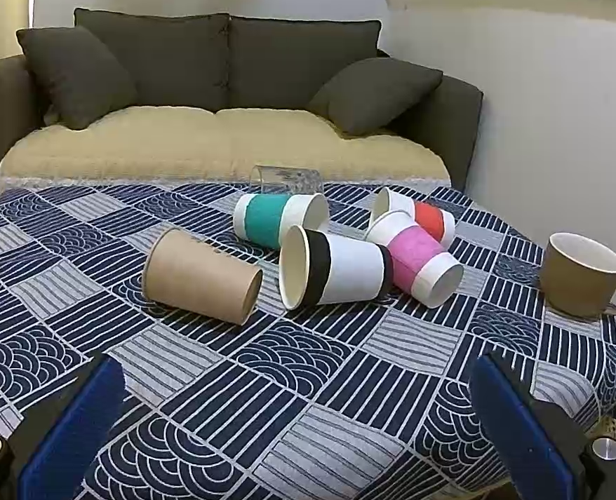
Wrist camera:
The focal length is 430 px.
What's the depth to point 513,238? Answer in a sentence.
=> From the viewpoint of this photo, point 513,238 is 0.61 metres away.
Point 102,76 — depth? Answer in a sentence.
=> Seen from the camera, point 102,76 lies at a depth of 1.06 metres.
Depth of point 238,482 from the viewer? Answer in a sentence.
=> The depth of point 238,482 is 0.24 metres.
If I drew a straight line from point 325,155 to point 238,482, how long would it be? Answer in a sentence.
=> The real-world distance between point 325,155 and point 238,482 is approximately 0.85 metres.
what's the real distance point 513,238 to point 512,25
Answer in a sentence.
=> The segment joining point 513,238 and point 512,25 has a length of 0.68 metres.
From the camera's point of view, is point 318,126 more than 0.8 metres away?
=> Yep.
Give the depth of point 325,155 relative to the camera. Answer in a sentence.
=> Point 325,155 is at a depth of 1.00 metres.
